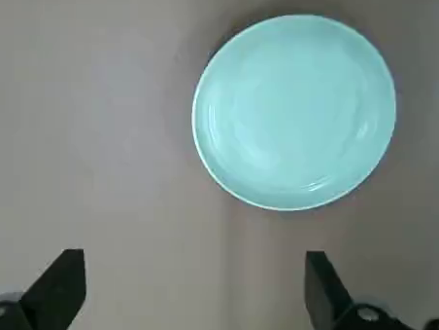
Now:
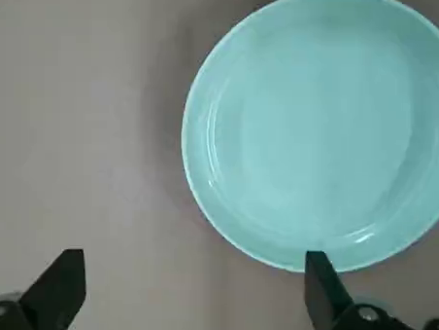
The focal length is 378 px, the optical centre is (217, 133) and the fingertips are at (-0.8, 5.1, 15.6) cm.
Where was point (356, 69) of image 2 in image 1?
[316, 70]
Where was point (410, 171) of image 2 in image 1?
[353, 139]
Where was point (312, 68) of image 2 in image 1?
[285, 69]
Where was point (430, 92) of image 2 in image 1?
[365, 86]
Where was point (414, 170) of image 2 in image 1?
[356, 138]
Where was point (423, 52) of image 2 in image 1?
[360, 58]
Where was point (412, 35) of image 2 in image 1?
[353, 47]
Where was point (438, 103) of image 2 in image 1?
[371, 93]
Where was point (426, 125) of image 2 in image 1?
[364, 107]
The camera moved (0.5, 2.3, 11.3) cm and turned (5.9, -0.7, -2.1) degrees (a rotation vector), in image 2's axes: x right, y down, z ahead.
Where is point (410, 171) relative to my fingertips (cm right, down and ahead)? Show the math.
Match in image 1: (353, 139)
Lens distortion: small
With the camera's turn undone = (353, 139) rotated by (-5.9, 0.7, 2.1) degrees = (358, 183)
Shift in x = 358 - 410 = -52 px
Pixels from centre = 358 - 217 = 141 px
Depth = (focal length * move right - pixels from centre * move ahead) / shift = (378 * 0.5 - 141 * 11.3) / (-52) = (189 - 1593.3) / (-52) = -1404.3 / (-52) = 27.0 cm
Right of the camera: about 14.0 cm
Down from the camera: about 2.7 cm
Offset = (right, down, depth) - fingertips = (14.0, 2.7, 27.0) - (-0.8, 5.1, 15.6) = (14.8, -2.4, 11.4) cm
Between the fingers? no
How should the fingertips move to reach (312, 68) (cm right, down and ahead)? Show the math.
Match in image 1: (285, 69)
Lens distortion: small
With the camera's turn undone = (285, 69) rotated by (-5.9, 0.7, 2.1) degrees = (291, 111)
Shift in y = 111 - 68 = 43 px
Pixels from centre = 111 - 133 = -22 px
Depth = (focal length * move down - pixels from centre * move ahead) / shift = (378 * 2.3 - (-22) * 11.3) / 43 = (869.4 - (-248.6)) / 43 = 1118 / 43 = 26.0 cm
Right of the camera = (x - centre x) * depth / focal length = (312 - 217) * 26.0 / 378 = 6.5 cm
Down from the camera = (y - centre y) * depth / focal length = (68 - 133) * 26.0 / 378 = -4.5 cm
Offset = (right, down, depth) - fingertips = (6.5, -4.5, 26.0) - (-0.8, 5.1, 15.6) = (7.3, -9.6, 10.4) cm
Between the fingers? no
